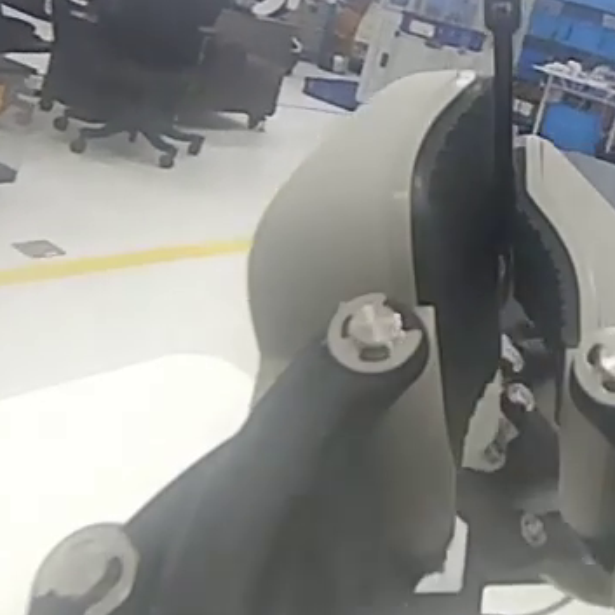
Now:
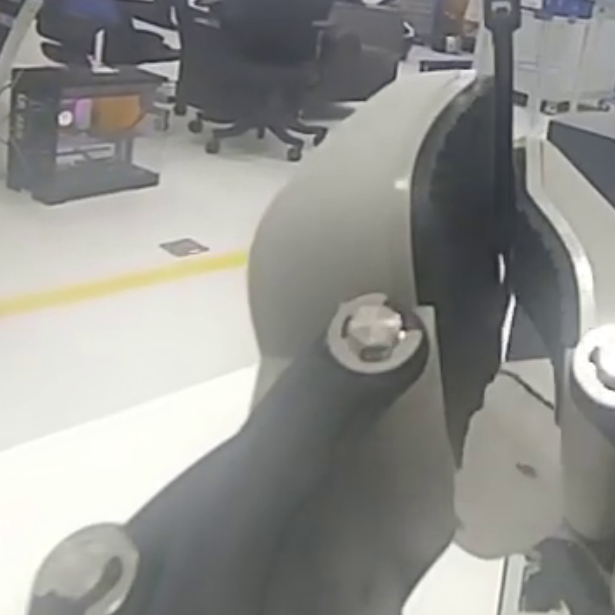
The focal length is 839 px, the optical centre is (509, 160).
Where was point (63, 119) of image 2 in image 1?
out of view
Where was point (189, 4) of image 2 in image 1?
out of view
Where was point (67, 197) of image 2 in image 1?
out of view
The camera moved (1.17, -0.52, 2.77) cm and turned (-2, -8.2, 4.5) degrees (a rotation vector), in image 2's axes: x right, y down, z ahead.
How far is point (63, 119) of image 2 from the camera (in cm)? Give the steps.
Match in image 1: out of view, so can't triangulate
Depth ≈ 306.4 cm
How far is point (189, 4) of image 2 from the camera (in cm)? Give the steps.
Match in image 1: out of view, so can't triangulate
Depth ≈ 390.7 cm
